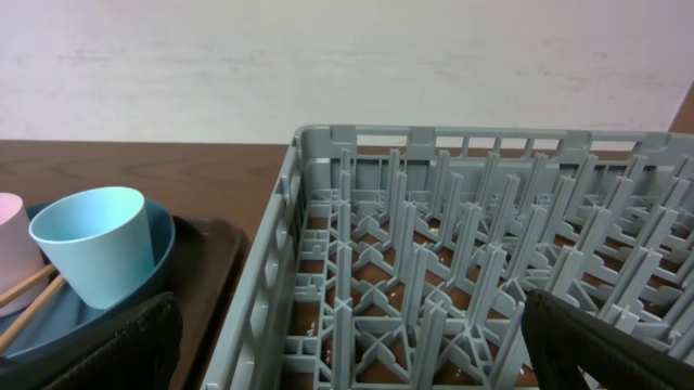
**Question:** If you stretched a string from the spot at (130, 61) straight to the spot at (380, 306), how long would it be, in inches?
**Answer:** Around 21.3 in

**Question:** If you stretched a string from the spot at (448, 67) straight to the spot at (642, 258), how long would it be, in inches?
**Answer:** Around 15.3 in

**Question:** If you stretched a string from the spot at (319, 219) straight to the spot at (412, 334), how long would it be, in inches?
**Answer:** Around 7.2 in

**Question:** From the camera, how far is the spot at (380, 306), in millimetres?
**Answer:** Around 293 mm

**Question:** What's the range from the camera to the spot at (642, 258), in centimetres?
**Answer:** Around 24.8 cm

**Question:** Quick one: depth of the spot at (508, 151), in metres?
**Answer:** Around 0.535 m

